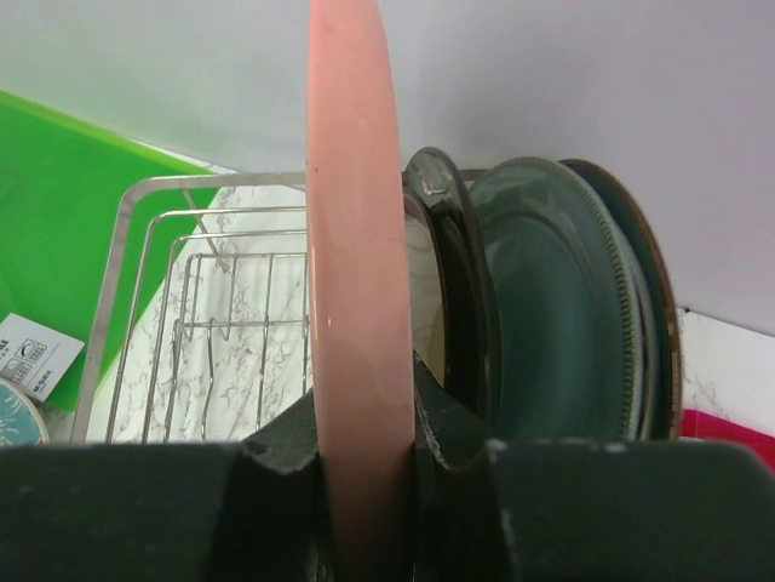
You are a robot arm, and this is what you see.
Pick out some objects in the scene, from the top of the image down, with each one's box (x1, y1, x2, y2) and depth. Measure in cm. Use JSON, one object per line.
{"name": "green board", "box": [0, 91, 209, 411], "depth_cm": 45.2}
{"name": "black plate", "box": [403, 148, 500, 420], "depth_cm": 17.3}
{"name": "teal plate", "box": [470, 158, 642, 440], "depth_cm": 19.8}
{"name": "teal plate", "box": [562, 160, 683, 439], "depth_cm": 19.3}
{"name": "metal dish rack", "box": [70, 172, 312, 444], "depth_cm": 39.7}
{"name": "teal plate", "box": [613, 224, 653, 440], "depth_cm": 17.0}
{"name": "white paper card", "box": [0, 314, 84, 401], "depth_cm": 37.7}
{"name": "red cloth", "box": [682, 410, 775, 469], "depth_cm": 36.9}

